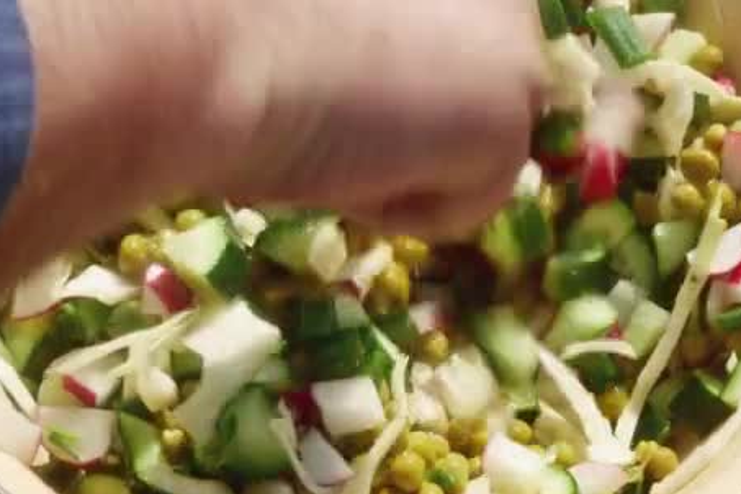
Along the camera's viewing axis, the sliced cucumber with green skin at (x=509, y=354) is 50.5cm out.
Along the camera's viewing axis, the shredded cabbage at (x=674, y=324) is 50.9cm out.
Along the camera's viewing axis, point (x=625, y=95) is 53.5cm out.
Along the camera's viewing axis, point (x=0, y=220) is 36.7cm out.
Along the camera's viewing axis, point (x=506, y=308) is 51.7cm out.
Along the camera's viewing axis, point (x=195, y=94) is 37.3cm out.
